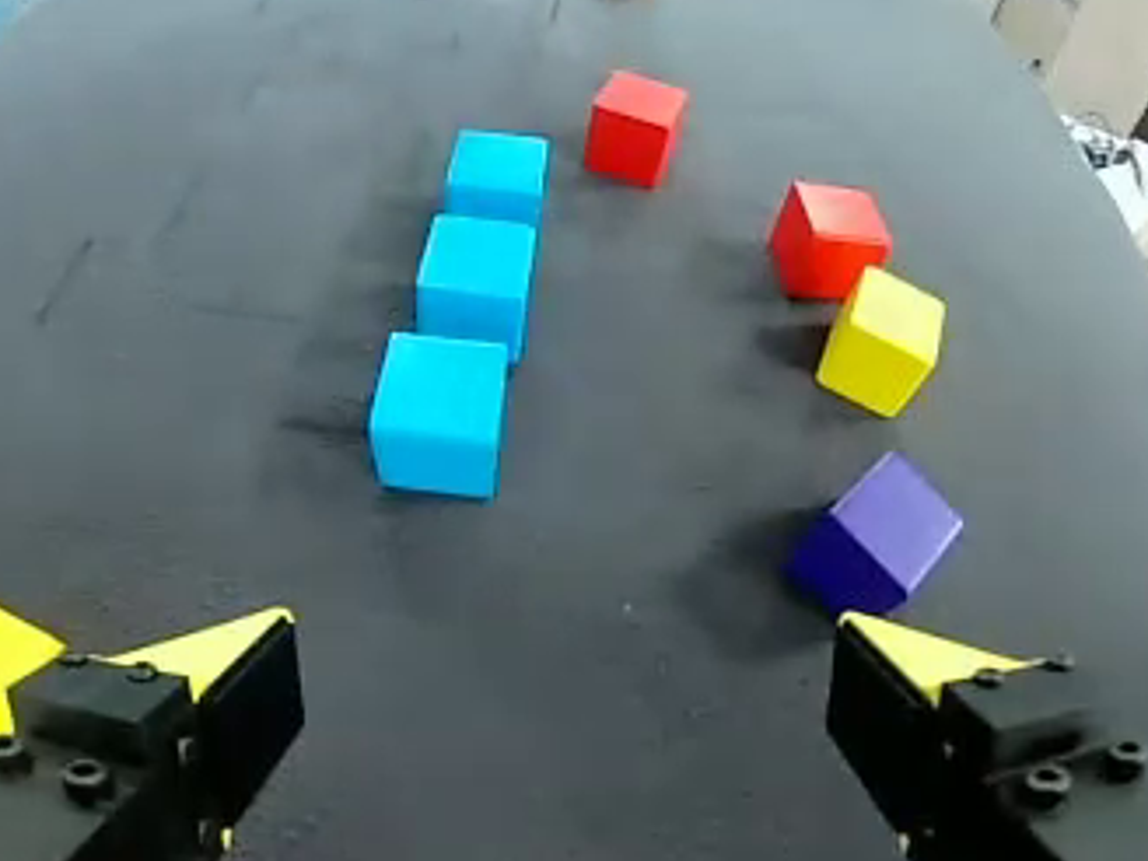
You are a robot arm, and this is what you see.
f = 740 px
The blue cube at 439,400 — how wide is it in reality? Answer in centimetres.
=> The blue cube at 439,400: about 3.1 cm.
Which one is more distant from the lens: the red cube at 827,236 or the purple cube at 883,540?
=> The red cube, by depth.
Which has more distance from the camera: the yellow cube at 883,348 or the blue cube at 439,400?
=> The yellow cube is the farther one.
